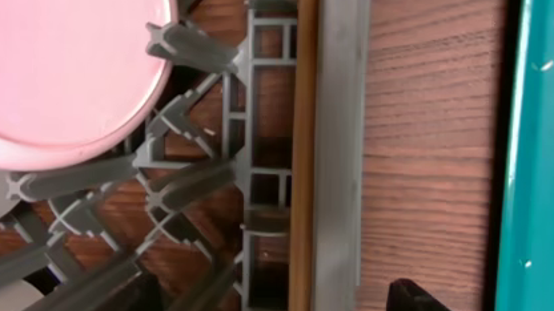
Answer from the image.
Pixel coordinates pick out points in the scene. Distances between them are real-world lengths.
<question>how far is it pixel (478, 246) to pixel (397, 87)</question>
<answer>8.9 cm</answer>
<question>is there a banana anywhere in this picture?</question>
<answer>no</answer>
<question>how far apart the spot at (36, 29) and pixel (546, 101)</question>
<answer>21.1 cm</answer>
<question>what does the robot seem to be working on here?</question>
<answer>handling dishes at a rack</answer>
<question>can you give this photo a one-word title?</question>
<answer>dishrack</answer>
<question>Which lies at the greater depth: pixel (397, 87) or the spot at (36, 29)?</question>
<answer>Pixel (397, 87)</answer>
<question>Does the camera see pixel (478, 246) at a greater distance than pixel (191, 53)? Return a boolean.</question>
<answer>True</answer>
